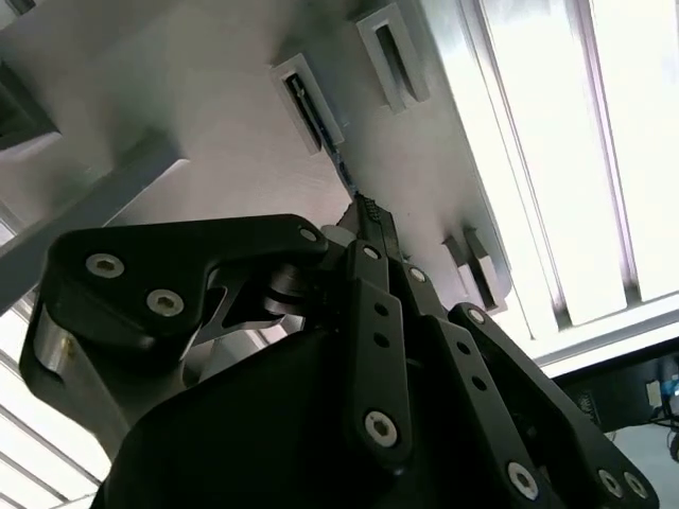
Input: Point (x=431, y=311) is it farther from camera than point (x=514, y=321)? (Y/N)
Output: N.
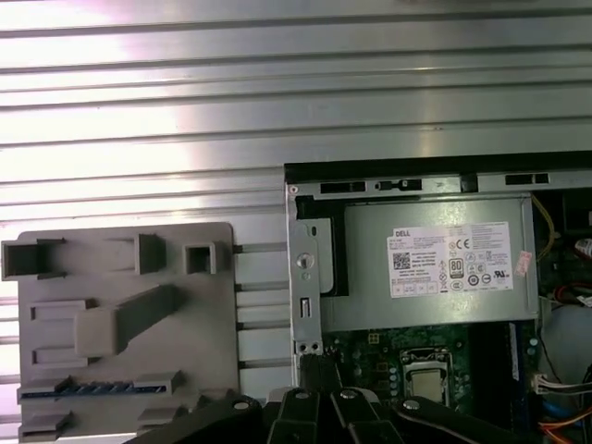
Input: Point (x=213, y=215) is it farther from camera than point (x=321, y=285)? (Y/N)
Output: Y.
